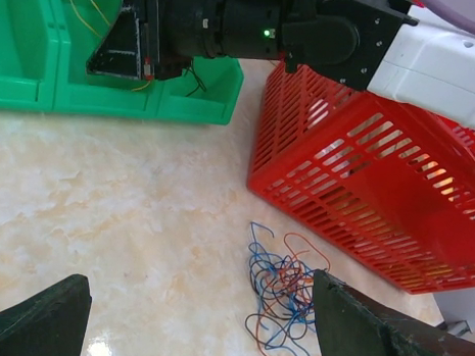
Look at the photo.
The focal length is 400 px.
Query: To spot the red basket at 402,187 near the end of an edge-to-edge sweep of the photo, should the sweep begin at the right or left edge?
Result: left
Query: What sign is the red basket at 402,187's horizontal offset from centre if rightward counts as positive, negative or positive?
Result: positive
